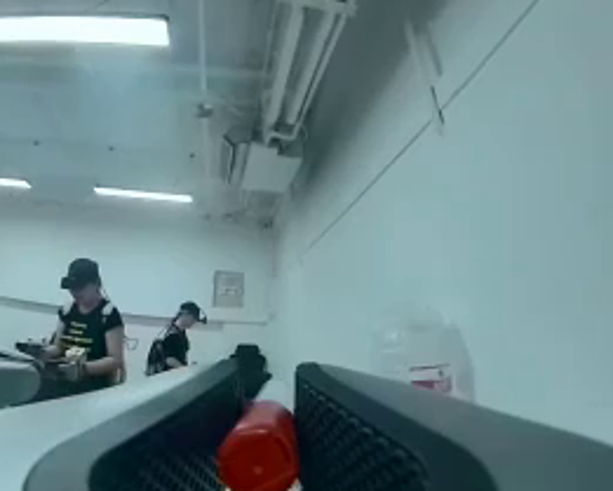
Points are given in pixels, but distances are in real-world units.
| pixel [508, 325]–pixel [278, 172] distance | 2.6 m |
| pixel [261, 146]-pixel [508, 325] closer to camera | Pixel [508, 325] |
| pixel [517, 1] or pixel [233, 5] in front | Pixel [517, 1] |
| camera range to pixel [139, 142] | 3.7 m |
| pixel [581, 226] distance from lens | 0.8 m |
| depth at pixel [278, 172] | 3.3 m |
